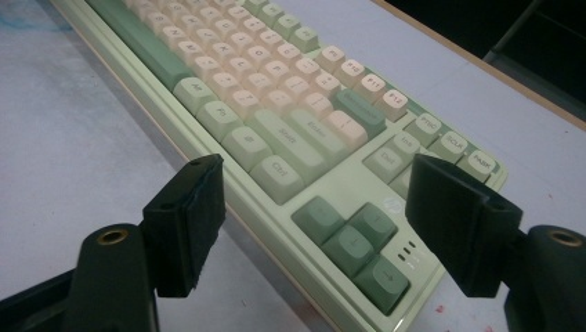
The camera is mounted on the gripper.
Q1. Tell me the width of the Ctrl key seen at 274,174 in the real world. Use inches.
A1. Roughly 0.9 in.

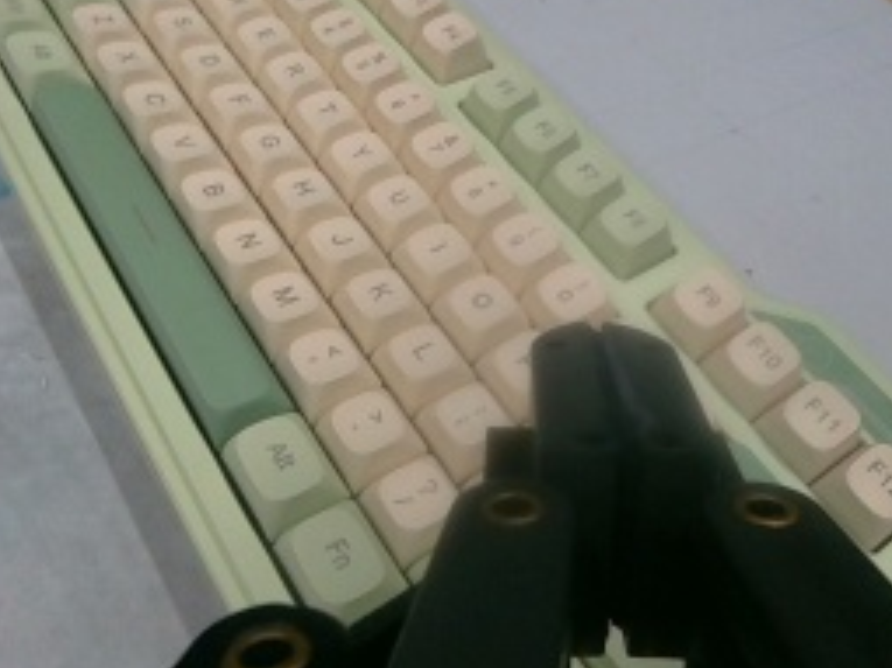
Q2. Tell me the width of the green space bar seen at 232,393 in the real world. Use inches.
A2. Roughly 0.7 in.

